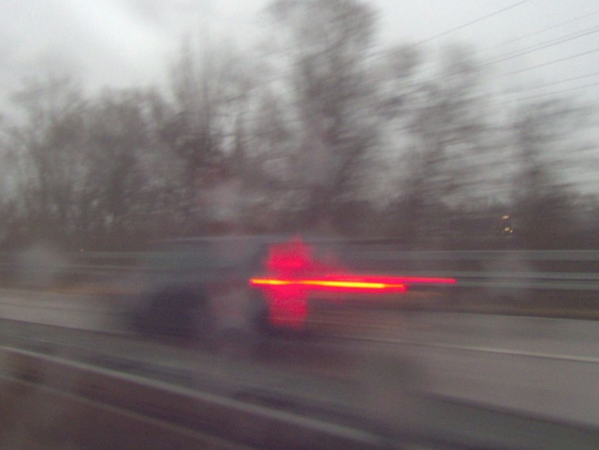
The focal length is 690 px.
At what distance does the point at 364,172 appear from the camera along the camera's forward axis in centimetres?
2196

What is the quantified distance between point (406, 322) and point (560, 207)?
1299 cm

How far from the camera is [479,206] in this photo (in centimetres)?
2061

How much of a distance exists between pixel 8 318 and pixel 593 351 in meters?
10.6

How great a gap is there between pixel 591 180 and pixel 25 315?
13053mm

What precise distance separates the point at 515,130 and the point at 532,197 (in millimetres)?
1881

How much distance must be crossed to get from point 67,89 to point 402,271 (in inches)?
1924

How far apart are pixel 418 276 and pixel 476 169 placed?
46.7 feet

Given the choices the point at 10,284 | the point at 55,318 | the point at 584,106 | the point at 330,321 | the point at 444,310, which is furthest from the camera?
the point at 10,284

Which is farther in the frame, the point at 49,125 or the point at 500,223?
the point at 49,125

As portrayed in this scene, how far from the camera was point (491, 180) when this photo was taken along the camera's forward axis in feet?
69.9

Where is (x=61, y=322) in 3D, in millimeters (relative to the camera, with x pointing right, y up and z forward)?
(-4418, -1759, 12642)

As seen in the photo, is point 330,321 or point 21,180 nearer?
point 330,321

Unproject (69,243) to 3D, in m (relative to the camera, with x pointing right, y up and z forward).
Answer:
(-10.39, -0.84, 30.81)

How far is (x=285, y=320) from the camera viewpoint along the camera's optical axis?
748cm

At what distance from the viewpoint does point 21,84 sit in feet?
160

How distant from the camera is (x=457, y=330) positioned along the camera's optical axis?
660 cm

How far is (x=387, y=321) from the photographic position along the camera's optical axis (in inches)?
263

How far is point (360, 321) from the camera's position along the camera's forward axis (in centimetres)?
690

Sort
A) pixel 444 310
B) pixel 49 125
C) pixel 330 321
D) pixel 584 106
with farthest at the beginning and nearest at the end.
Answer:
pixel 49 125 → pixel 584 106 → pixel 330 321 → pixel 444 310

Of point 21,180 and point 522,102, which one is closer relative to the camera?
point 522,102

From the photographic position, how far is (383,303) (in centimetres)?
671

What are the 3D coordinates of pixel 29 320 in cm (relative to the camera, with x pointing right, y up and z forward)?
(-516, -178, 1301)
